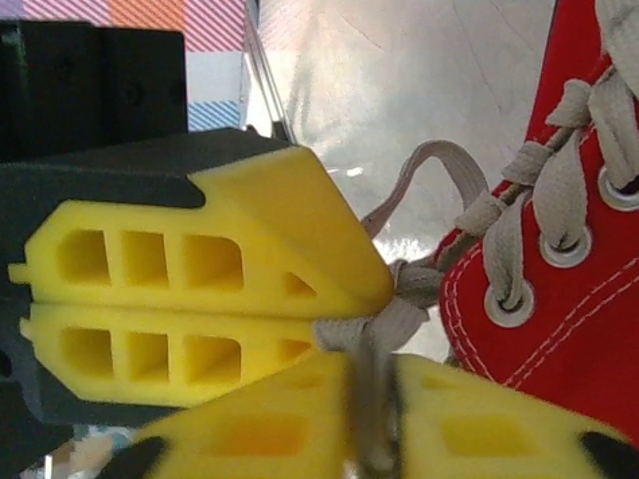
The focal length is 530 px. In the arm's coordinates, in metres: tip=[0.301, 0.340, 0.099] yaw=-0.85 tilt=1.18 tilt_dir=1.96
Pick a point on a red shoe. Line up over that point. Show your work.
Red shoe: at (636, 306)
Spot straight below the gripper: (480, 354)
Error right in the image ~ 0.016 m
Error up in the image ~ 0.012 m
Image right, in the arm's axes = (cos(yaw), sin(yaw)) = (cos(-0.85), sin(-0.85)) = (0.660, -0.751)
Image up, in the arm's axes = (-sin(yaw), cos(yaw)) = (0.751, 0.660)
Move = error right * image right + error up * image up = 0.016 * (0.660, -0.751) + 0.012 * (0.751, 0.660) = (0.020, -0.004) m
New position = tip + move = (0.301, 0.340) + (0.020, -0.004) = (0.321, 0.336) m
Length of the move = sqrt(0.020**2 + (-0.004)**2) = 0.02040 m
Lined up before the move (within 0.02 m)? 0.02040 >= 0.02, so no
